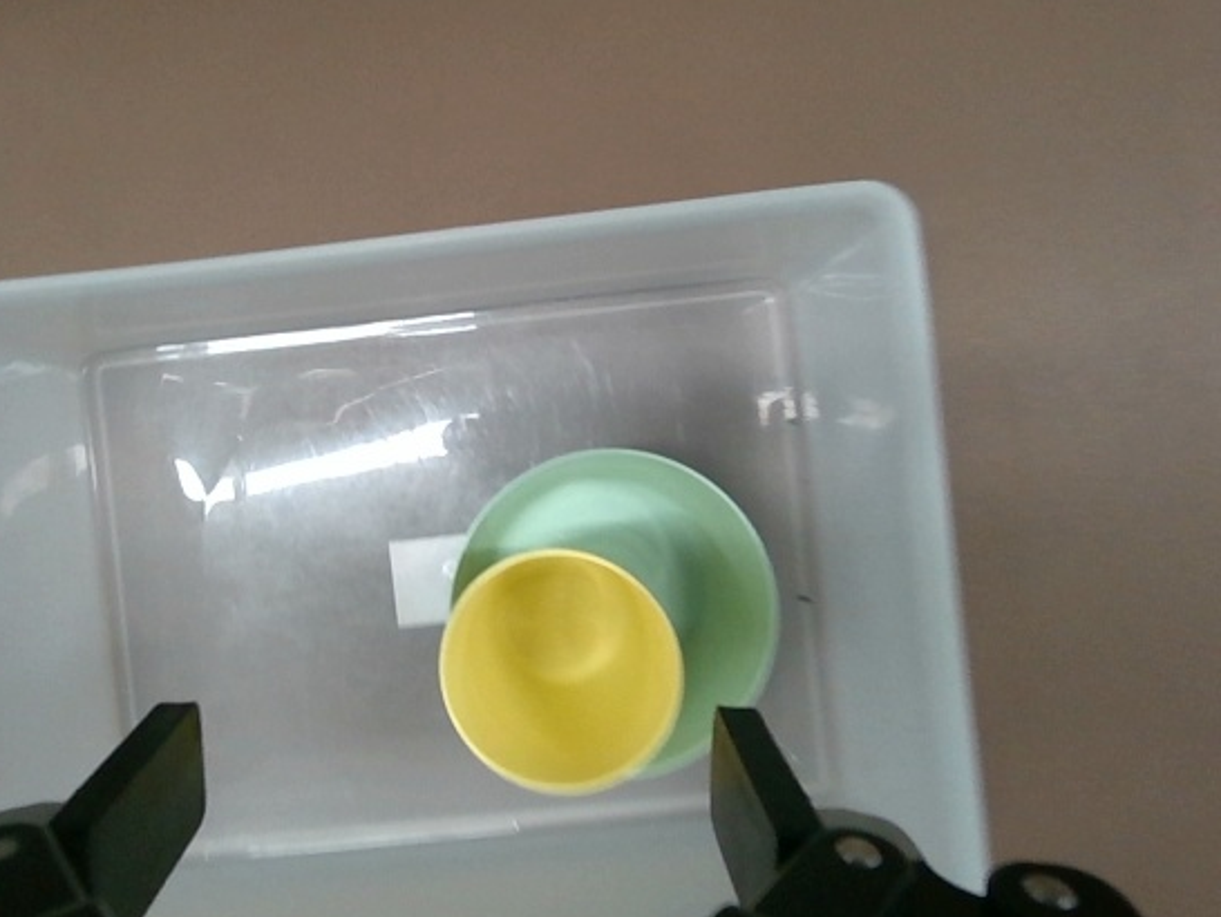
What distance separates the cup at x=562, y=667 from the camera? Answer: 32.9 centimetres
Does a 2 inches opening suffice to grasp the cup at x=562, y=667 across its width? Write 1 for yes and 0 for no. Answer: 0
